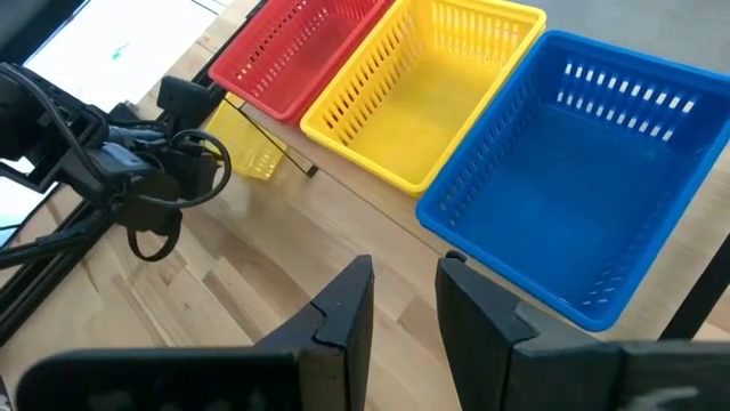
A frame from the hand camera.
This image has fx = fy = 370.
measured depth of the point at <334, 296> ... 7.7 centimetres
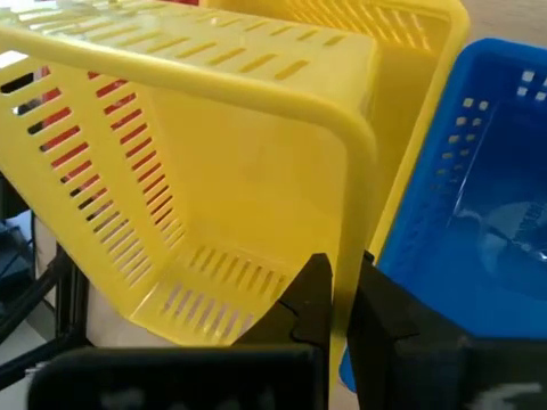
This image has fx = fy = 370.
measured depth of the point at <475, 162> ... 16.3 centimetres
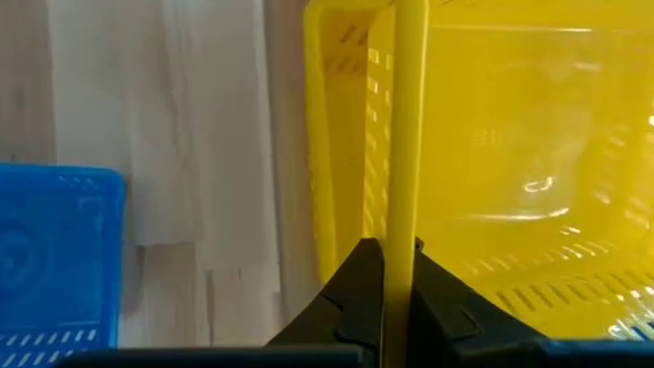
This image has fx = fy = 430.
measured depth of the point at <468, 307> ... 6.9 centimetres
